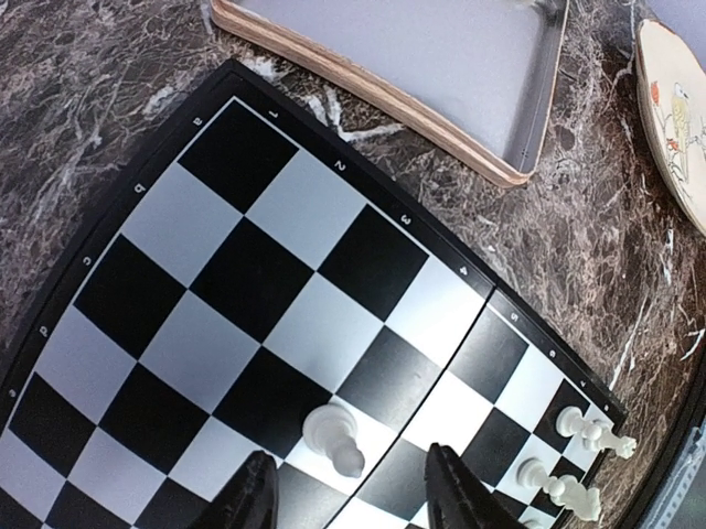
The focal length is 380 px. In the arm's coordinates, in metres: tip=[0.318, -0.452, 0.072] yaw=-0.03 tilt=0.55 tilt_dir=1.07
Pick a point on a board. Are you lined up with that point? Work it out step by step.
Board: at (256, 280)
Where the gripper would land: (326, 428)
Error right in the image ≈ -0.023 m
Error up in the image ≈ 0.052 m
Image right, in the arm's axes = (cos(yaw), sin(yaw)) = (cos(-0.03), sin(-0.03)) = (1.000, -0.030)
Image up, in the arm's axes = (-sin(yaw), cos(yaw)) = (0.030, 1.000)
Move = error right × image right + error up × image up = -0.023 × (1.000, -0.030) + 0.052 × (0.030, 1.000) = (-0.021, 0.053) m
Goal = tip + move = (0.318, -0.452) + (-0.021, 0.053) = (0.297, -0.399) m
Distance to move = √((-0.021)² + 0.053²) = 0.057 m
Lined up (within 0.02 m)? 0.057 ≥ 0.02, so no
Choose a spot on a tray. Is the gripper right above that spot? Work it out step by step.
Tray: at (461, 71)
Where the gripper would land: (326, 428)
Error right in the image ≈ 0.074 m
Error up in the image ≈ 0.158 m
Image right, in the arm's axes = (cos(yaw), sin(yaw)) = (cos(-0.03), sin(-0.03)) = (1.000, -0.030)
Image up, in the arm's axes = (-sin(yaw), cos(yaw)) = (0.030, 1.000)
Move = error right × image right + error up × image up = 0.074 × (1.000, -0.030) + 0.158 × (0.030, 1.000) = (0.079, 0.156) m
Goal = tip + move = (0.318, -0.452) + (0.079, 0.156) = (0.397, -0.296) m
Distance to move = √(0.079² + 0.156²) = 0.175 m
Lined up (within 0.02 m)? 0.175 ≥ 0.02, so no
